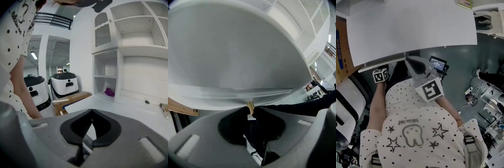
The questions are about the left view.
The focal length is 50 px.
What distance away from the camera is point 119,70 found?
340 mm

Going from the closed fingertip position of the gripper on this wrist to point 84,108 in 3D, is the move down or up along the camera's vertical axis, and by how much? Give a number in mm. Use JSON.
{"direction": "down", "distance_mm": 149}

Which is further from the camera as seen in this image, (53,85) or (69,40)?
(69,40)

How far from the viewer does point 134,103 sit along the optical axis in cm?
30.1

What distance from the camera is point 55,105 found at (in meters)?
0.591

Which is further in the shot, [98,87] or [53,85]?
[53,85]

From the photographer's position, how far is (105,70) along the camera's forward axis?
2.171ft

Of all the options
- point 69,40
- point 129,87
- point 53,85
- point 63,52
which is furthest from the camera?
point 63,52

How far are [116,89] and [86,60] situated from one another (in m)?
0.815

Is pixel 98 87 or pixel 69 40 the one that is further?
pixel 69 40

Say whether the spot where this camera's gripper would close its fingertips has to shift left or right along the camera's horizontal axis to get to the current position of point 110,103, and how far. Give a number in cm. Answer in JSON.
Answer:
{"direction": "right", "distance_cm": 23.1}

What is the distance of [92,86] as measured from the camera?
0.588 meters

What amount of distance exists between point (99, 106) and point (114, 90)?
1.208 feet

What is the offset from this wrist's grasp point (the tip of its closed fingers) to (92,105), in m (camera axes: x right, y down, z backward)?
(0.059, 0.138, -0.314)

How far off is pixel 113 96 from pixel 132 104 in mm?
221

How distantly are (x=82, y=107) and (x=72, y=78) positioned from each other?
71.4 centimetres

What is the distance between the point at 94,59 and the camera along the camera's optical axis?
1.653 feet

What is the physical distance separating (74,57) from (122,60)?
1.225 meters

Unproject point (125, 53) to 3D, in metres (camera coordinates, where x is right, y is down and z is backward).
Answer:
(0.389, -0.308, -0.334)

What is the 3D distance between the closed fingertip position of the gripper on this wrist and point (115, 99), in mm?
401

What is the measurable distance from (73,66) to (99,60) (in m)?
1.085

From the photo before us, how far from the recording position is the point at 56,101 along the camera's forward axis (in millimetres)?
645

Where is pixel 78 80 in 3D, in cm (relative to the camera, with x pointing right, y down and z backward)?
(-14.3, -9.0, -131.1)

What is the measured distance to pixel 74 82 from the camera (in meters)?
1.049

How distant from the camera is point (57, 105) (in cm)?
60.4

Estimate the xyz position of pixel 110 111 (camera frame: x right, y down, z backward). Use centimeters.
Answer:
(19.0, 21.1, -31.3)

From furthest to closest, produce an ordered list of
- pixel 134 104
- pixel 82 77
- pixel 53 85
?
pixel 82 77
pixel 53 85
pixel 134 104
